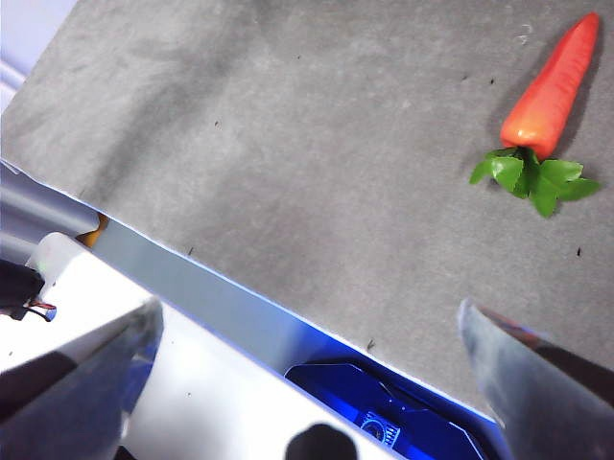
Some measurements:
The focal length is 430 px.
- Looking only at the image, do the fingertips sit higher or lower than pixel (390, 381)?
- higher
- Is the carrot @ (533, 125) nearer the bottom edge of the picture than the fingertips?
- no
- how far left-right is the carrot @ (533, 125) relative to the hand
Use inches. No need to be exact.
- right: 6 inches
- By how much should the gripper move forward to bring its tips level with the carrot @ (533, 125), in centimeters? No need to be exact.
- ~20 centimeters
